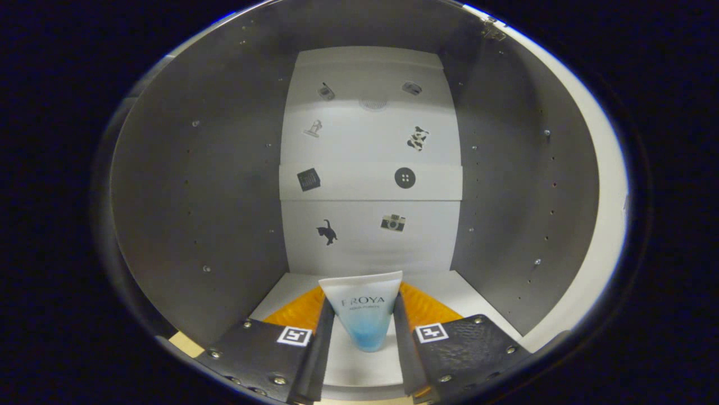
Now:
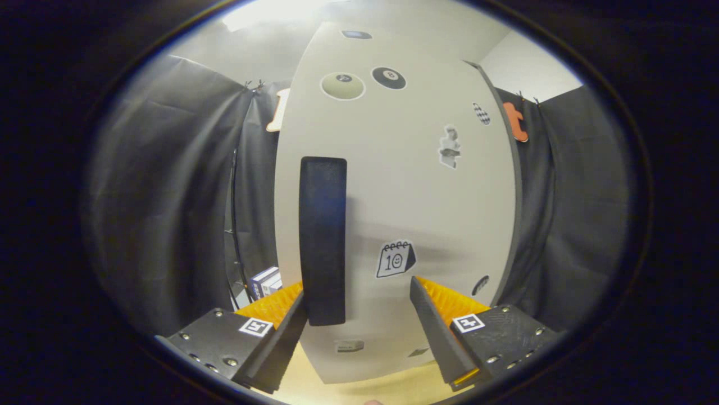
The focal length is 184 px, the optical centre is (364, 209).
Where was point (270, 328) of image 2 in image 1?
on the gripper
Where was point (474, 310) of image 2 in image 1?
on the gripper
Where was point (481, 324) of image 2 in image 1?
on the gripper
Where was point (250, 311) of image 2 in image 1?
on the gripper
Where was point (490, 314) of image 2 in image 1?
on the gripper
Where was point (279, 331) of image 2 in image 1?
on the gripper
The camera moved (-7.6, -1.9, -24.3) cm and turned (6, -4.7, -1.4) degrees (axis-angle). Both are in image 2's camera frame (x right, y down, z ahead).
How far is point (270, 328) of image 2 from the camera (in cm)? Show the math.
Same point in image 1: it moves with the camera, so can't triangulate
Depth ≈ 6.3 cm
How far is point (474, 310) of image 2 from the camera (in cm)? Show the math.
Same point in image 1: it moves with the camera, so can't triangulate
Depth ≈ 8.0 cm
